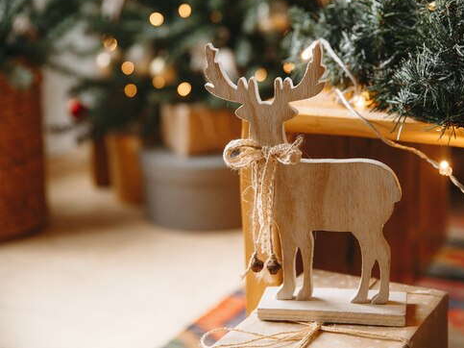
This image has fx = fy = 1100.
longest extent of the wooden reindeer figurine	31.9 cm
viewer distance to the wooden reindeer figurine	113.0 cm
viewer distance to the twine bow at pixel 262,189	112.5 cm
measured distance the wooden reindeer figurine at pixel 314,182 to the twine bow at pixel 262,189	5.4 cm
